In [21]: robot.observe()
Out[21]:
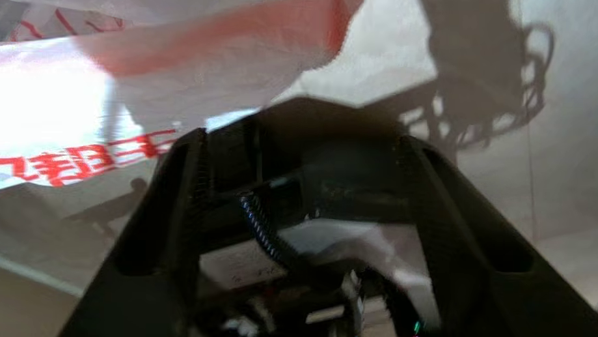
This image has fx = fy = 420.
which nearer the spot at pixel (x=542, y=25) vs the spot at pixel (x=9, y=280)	The spot at pixel (x=542, y=25)
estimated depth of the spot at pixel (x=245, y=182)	55.5 cm
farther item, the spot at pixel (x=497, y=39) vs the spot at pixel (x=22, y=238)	The spot at pixel (x=22, y=238)
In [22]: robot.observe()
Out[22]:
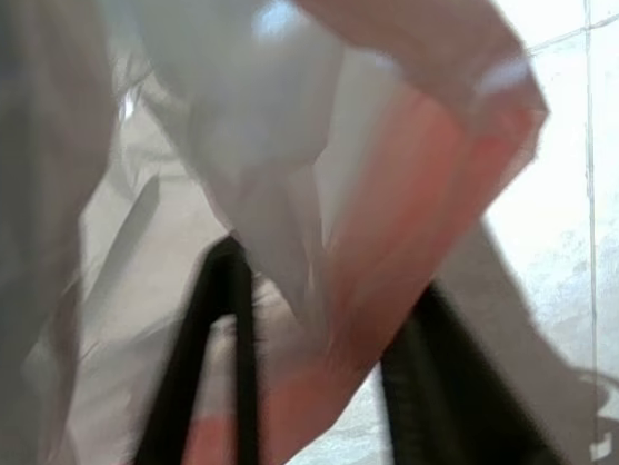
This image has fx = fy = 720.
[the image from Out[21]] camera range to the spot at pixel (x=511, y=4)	56.5 cm
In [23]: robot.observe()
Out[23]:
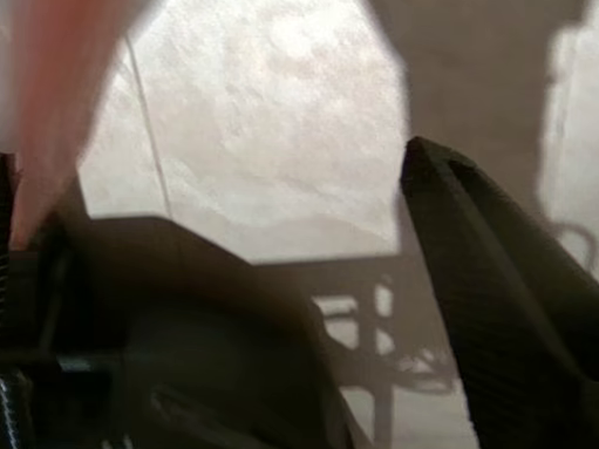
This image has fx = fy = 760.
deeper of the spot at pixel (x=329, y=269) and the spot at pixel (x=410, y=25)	The spot at pixel (x=329, y=269)
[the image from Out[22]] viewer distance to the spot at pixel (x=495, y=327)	50.9 cm
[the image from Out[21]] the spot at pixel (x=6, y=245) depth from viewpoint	85.6 cm
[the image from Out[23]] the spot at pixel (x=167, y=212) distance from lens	63.7 cm
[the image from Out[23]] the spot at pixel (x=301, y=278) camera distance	69.8 cm
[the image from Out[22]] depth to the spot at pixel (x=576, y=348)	54.5 cm
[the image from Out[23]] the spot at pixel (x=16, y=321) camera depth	52.9 cm
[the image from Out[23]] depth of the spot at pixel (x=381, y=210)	65.0 cm
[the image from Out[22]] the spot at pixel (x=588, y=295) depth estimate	51.5 cm
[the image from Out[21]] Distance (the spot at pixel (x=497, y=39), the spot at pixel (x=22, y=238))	94.8 cm
